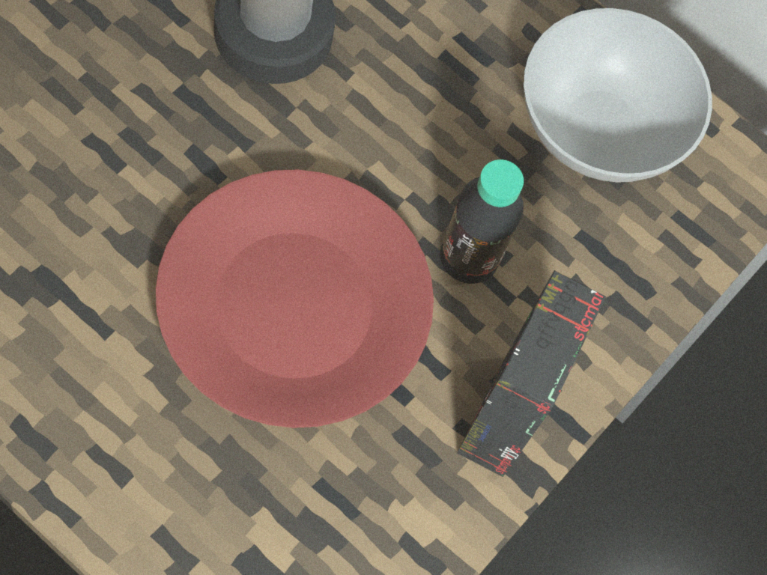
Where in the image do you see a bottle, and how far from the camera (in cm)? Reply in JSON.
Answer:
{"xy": [483, 223], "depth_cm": 107.3}

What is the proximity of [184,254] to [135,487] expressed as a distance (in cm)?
17.5

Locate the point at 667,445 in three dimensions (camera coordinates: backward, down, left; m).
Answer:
(-2.101, 0.217, -0.392)

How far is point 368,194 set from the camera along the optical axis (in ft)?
3.794

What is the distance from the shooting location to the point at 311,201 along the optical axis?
115.9 cm

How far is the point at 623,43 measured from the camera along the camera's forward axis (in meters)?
1.227

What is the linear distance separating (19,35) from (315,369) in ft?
1.180

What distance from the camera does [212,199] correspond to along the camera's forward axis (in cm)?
114.1

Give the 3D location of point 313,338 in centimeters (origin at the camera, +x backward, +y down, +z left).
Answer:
(-112.9, 3.7, 5.2)

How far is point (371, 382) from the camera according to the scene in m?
1.108

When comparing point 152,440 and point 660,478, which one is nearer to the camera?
point 152,440

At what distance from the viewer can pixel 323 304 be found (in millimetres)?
1140

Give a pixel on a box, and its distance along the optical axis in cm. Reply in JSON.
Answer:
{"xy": [532, 373], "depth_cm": 96.1}

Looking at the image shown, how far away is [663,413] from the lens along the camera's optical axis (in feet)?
6.950

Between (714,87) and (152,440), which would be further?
(714,87)

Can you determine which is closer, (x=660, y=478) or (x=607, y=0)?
(x=607, y=0)

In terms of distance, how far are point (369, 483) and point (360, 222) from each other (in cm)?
20.0

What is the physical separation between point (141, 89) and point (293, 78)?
0.393 ft

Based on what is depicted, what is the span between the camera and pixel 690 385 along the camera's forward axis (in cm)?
213.9
